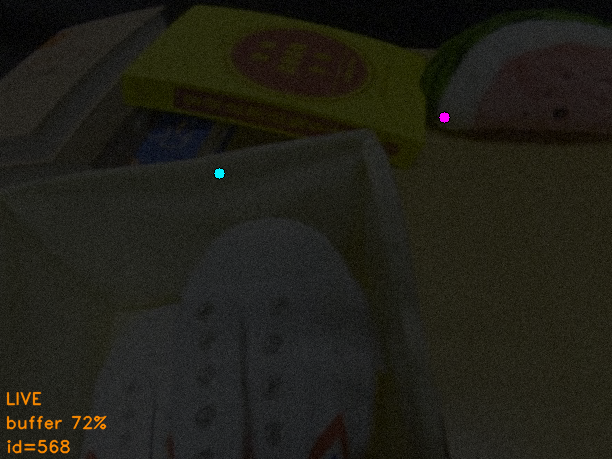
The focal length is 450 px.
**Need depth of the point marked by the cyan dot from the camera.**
0.185 meters from the camera.

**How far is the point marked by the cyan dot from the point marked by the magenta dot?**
Approximately 0.287 meters.

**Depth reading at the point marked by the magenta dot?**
I'd say 0.400 meters.

